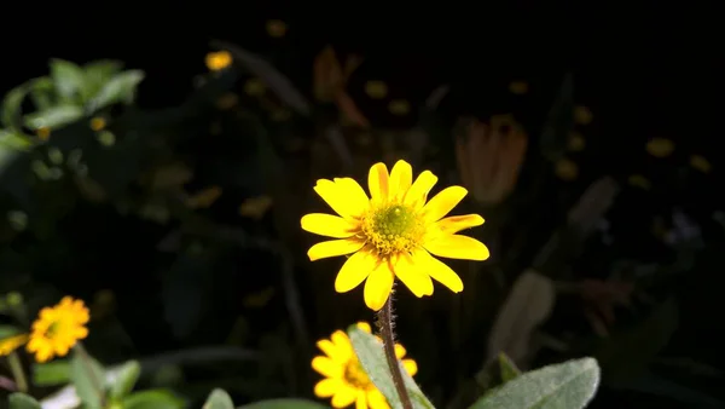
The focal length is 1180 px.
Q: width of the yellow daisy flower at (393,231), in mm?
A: Around 21 mm.
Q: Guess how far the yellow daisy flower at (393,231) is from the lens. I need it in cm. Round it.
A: Around 13 cm.
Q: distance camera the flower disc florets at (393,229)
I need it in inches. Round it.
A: Around 5 in.
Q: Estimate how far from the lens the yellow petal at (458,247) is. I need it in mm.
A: Around 131 mm.
